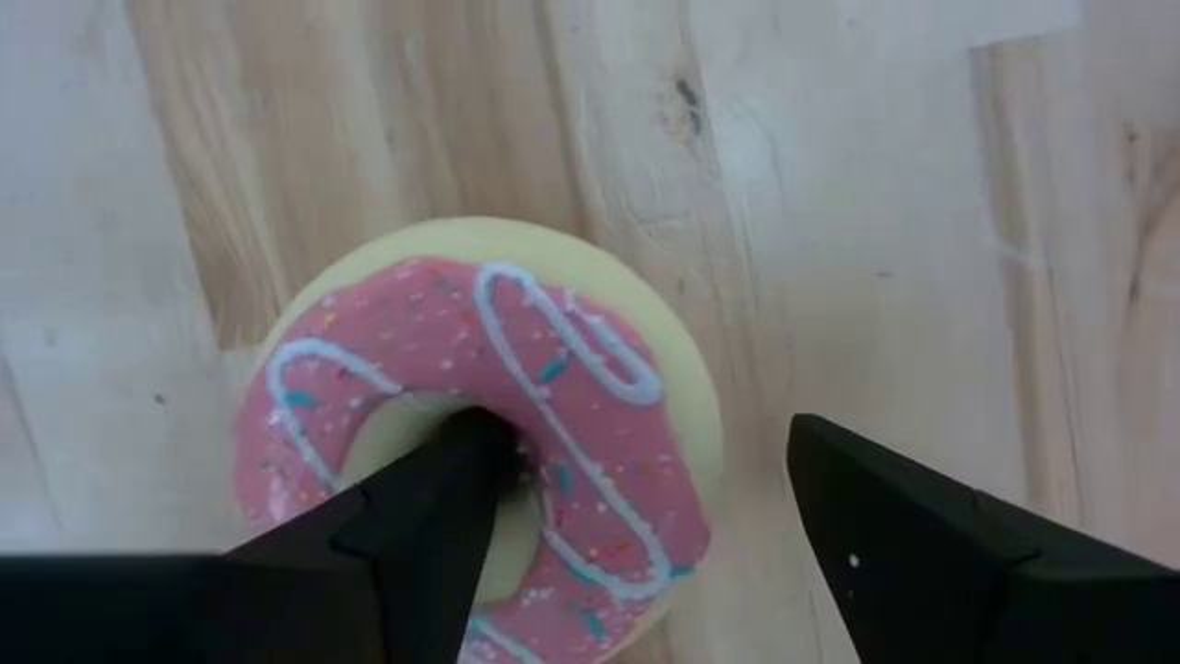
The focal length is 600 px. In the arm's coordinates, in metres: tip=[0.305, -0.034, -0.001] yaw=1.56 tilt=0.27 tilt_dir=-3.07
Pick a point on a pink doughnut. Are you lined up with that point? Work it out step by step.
Pink doughnut: pixel (605, 439)
Spot straight below the gripper: (649, 435)
Offset right in the picture ≈ -0.008 m
Offset up in the picture ≈ 0.005 m
Picture right, in the arm's axes = (cos(yaw), sin(yaw)) = (cos(1.56), sin(1.56)) = (0.011, 1.000)
Picture up, in the arm's axes = (-sin(yaw), cos(yaw)) = (-1.000, 0.011)
Move = offset right × picture right + offset up × picture up = -0.008 × (0.011, 1.000) + 0.005 × (-1.000, 0.011) = (-0.005, -0.008) m
Goal = tip + move = (0.305, -0.034) + (-0.005, -0.008) = (0.300, -0.042) m
Length of the move = √((-0.005)² + (-0.008)²) = 0.009 m
Lined up (within 0.02 m)? 0.009 < 0.02, so yes
